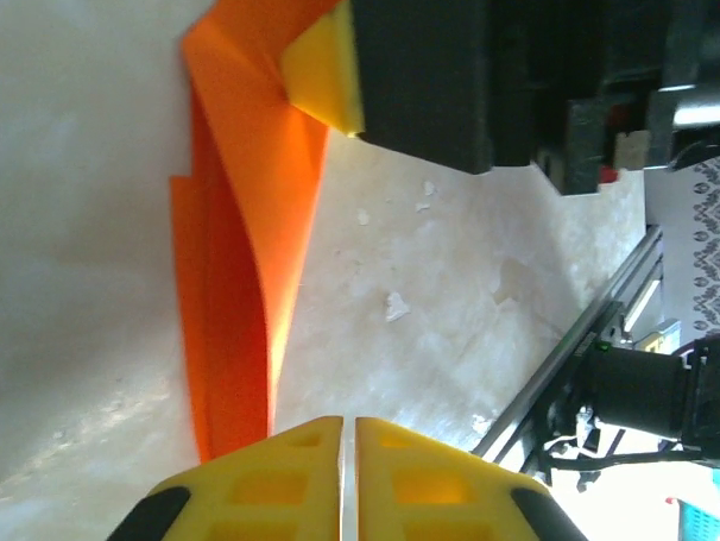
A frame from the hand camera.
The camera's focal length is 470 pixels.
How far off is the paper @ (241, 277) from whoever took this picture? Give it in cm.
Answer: approx. 13.8 centimeters
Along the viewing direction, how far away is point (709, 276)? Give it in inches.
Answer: approx. 23.0 inches
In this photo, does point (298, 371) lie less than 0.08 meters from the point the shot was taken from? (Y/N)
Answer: N
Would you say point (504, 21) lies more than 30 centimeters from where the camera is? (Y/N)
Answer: N
